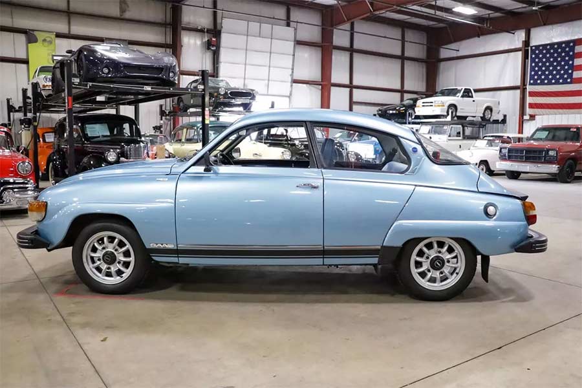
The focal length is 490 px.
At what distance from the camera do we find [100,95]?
337 inches

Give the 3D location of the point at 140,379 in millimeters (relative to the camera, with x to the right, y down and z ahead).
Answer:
(-889, 1100, 2898)

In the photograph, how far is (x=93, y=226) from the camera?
13.9ft

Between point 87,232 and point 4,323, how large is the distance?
3.05 feet

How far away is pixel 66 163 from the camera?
36.1 ft

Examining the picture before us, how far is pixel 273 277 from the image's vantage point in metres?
4.96

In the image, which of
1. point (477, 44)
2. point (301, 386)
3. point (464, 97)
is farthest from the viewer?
point (477, 44)

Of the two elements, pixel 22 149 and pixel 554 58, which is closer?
pixel 22 149

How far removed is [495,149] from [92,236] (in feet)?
53.7

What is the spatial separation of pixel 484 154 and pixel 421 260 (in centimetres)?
1487

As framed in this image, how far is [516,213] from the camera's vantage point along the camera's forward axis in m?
4.12

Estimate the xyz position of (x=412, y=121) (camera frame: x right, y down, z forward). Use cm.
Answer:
(549, -326, 2217)

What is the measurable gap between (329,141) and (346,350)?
182 cm

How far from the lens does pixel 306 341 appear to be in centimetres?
345

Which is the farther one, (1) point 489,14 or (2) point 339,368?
(1) point 489,14

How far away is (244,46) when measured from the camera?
21781mm

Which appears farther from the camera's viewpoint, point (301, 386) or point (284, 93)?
point (284, 93)

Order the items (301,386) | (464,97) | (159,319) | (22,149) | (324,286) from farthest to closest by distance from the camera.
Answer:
(464,97), (22,149), (324,286), (159,319), (301,386)

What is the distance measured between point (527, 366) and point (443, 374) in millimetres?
575

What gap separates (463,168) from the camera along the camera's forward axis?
426 centimetres

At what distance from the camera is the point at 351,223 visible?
4.05 meters

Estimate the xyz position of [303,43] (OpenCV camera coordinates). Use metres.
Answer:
(0.62, -7.37, 24.02)

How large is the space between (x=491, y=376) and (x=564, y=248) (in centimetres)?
417
